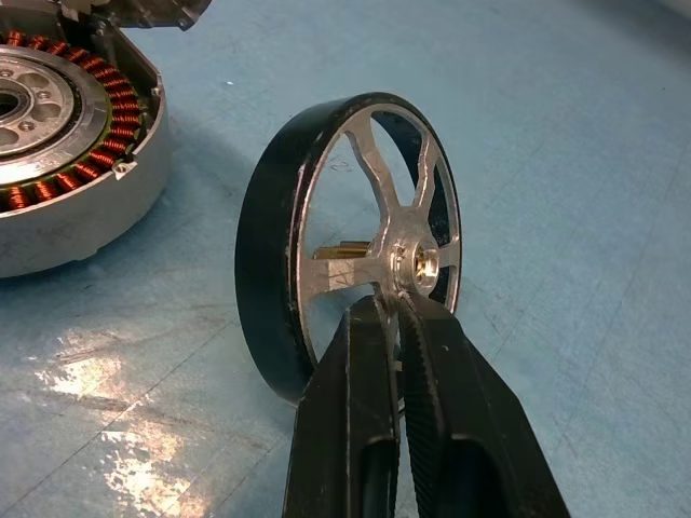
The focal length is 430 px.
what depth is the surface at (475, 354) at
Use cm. About 7.5 cm from the camera.
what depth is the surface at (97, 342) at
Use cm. 12.1 cm.
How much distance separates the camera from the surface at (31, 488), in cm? It's 10.0 cm away.
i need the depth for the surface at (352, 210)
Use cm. I'd say 17.1 cm.
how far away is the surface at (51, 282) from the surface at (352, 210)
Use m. approx 0.105 m
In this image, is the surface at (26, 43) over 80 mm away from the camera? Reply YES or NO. YES
